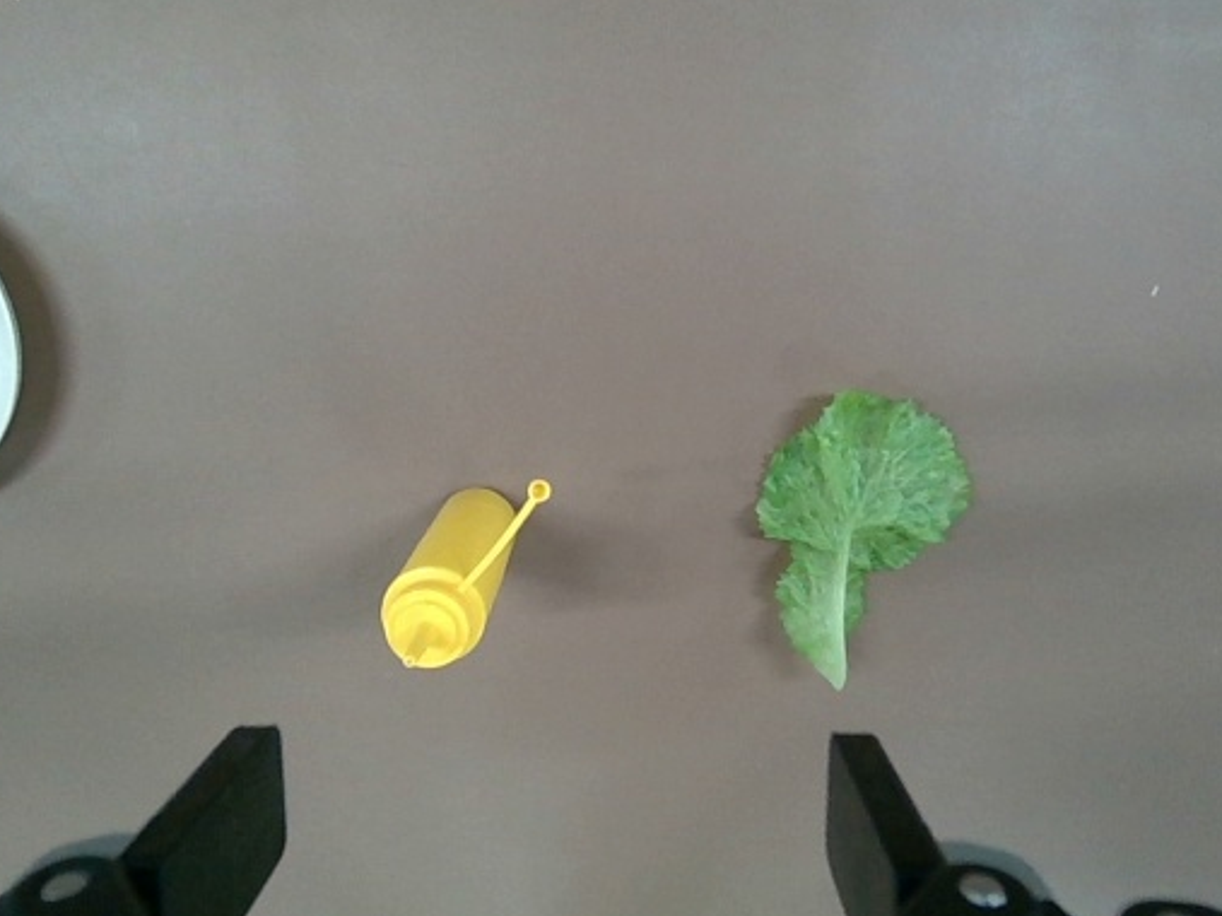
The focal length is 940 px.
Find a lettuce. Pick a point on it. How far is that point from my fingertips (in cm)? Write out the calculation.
Where the fingertips would meet: at (564, 756), depth ≈ 16.4 cm
Lettuce: at (861, 512), depth ≈ 53.9 cm
Forward = object depth - fingertip depth = 53.9 - 16.4 = 37.5 cm
Right of the fingertips ≈ 14.7 cm
Down from the fingertips ≈ -0.5 cm
Distance = √(forward² + right² + down²) = √(37.5² + 14.7² + (-0.5)²) = 40.3 cm
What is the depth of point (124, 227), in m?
0.524
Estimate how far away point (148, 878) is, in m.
0.113
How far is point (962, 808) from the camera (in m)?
0.606
